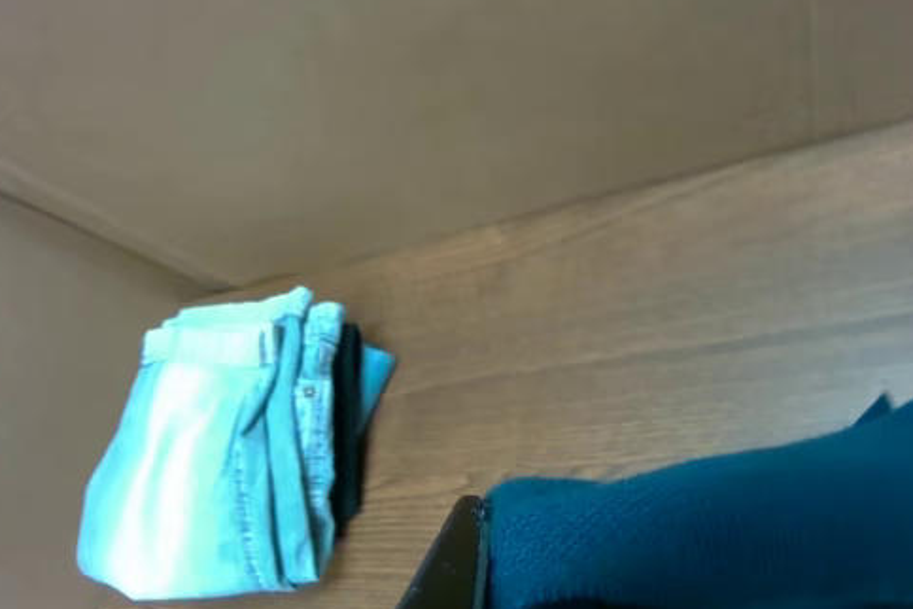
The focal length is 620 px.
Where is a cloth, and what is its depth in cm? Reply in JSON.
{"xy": [208, 524], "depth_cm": 50.2}
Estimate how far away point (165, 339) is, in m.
0.595
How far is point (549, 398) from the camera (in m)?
0.531
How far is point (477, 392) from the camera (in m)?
0.566
